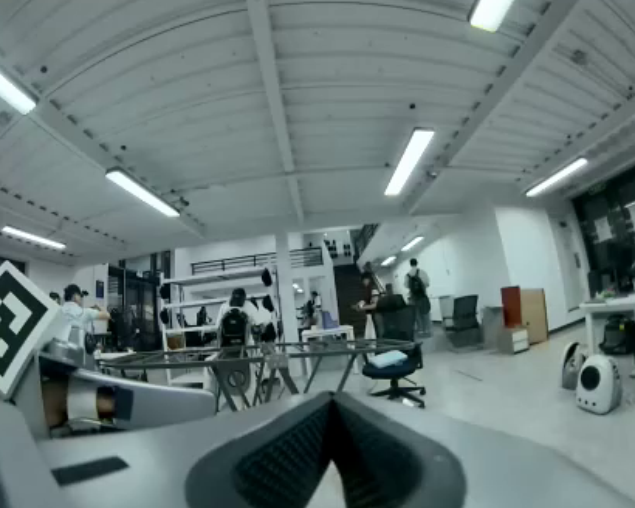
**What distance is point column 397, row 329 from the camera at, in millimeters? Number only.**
2323

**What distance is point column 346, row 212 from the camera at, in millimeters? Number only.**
4415

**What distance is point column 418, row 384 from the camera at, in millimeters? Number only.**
2389

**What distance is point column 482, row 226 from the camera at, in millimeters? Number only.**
3768

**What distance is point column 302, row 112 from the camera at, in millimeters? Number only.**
2113

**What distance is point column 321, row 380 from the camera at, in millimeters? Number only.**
3312

